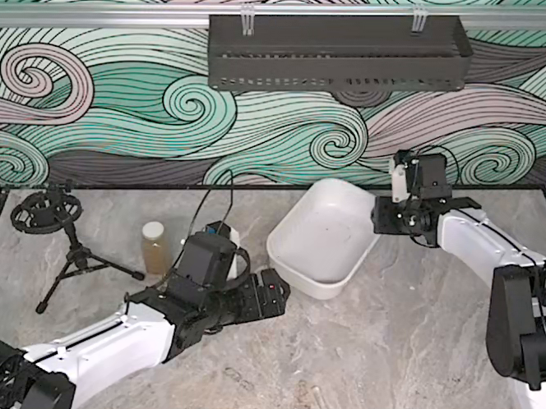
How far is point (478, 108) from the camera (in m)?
1.127
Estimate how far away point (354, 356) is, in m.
0.994
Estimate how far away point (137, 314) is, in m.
0.644
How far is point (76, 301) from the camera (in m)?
1.062
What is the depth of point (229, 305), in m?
0.793
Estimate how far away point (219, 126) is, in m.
1.167
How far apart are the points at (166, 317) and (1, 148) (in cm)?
73.8
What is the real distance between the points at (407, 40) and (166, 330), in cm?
63.2
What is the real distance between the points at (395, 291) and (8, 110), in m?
0.808
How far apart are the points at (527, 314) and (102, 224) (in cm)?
79.6
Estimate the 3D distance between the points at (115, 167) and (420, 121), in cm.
62.2
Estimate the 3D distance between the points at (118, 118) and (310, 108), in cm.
37.3
